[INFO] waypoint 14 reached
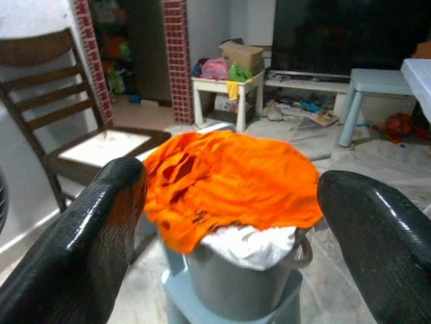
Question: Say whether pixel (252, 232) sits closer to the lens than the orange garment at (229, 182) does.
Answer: Yep.

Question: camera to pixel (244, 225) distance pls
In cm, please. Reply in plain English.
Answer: The range from the camera to pixel (244, 225) is 46.8 centimeters.

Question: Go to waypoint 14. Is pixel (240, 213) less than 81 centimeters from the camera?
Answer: Yep.

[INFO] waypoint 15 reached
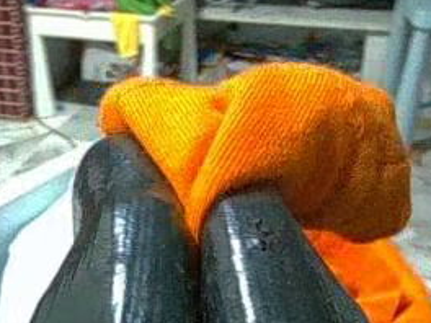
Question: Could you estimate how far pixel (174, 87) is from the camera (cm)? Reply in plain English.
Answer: The z-distance from the camera to pixel (174, 87) is 8.5 centimeters.

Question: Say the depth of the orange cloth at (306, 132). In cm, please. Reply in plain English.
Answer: The orange cloth at (306, 132) has a depth from the camera of 8.6 centimeters.

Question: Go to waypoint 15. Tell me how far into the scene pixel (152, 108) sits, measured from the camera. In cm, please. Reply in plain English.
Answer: Pixel (152, 108) lies at roughly 8.4 centimeters from the camera.

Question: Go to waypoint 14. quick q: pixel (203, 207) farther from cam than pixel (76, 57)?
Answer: Nope.

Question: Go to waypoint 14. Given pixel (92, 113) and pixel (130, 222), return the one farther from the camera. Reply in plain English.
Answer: Of pixel (92, 113) and pixel (130, 222), the one farther from the camera is pixel (92, 113).

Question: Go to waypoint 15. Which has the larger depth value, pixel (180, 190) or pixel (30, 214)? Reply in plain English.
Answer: Out of pixel (180, 190) and pixel (30, 214), the one further from the camera is pixel (30, 214).

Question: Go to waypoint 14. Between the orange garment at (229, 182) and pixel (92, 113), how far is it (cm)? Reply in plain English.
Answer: Taking depth into account, pixel (92, 113) and the orange garment at (229, 182) are 113.4 centimeters apart.

